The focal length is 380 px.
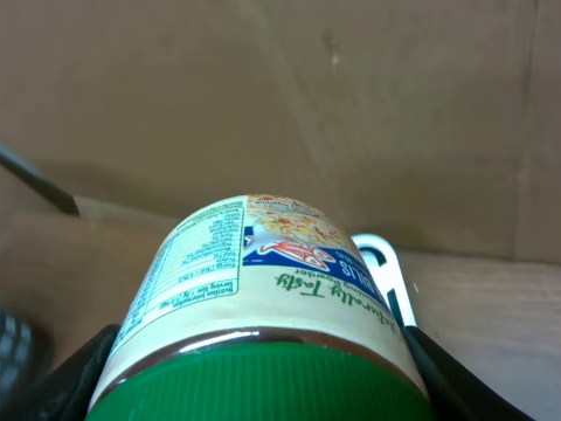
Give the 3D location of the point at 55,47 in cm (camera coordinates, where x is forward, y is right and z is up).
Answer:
(36.3, -22.0, 16.0)

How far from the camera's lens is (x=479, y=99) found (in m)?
0.22

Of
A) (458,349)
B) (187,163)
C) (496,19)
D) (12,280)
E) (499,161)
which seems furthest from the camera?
(12,280)

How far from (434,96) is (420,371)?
0.20 meters

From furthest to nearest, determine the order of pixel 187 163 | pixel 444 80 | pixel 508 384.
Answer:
1. pixel 187 163
2. pixel 508 384
3. pixel 444 80

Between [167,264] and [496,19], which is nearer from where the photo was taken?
[167,264]

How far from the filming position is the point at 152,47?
0.995 ft

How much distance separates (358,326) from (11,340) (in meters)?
0.53

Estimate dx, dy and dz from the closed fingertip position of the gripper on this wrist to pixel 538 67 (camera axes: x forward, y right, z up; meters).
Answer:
(0.098, 0.133, 0.107)

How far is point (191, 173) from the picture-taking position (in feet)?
1.52

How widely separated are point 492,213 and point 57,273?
0.64 metres

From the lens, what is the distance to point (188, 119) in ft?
1.21

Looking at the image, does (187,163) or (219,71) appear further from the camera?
(187,163)

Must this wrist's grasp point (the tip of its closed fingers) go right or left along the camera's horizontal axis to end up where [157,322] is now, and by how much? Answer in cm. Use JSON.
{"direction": "left", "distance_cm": 2.2}

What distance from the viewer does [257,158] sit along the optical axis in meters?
0.37

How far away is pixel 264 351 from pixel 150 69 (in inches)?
12.79

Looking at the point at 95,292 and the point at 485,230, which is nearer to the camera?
the point at 485,230

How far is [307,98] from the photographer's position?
0.914 ft

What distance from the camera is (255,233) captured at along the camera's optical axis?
8.9cm

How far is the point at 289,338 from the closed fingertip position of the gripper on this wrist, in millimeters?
35

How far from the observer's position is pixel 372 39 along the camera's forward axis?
21.8cm

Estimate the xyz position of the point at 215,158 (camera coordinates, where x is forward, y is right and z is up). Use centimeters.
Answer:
(41.0, -7.0, 5.6)

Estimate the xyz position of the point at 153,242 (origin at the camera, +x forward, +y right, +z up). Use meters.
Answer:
(0.564, -0.190, -0.048)

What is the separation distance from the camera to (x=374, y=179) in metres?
0.33

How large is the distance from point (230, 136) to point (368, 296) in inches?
11.92

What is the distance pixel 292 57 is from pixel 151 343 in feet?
0.74

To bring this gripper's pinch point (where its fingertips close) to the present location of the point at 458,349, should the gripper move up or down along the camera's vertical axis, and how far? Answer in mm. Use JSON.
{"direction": "down", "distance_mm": 78}
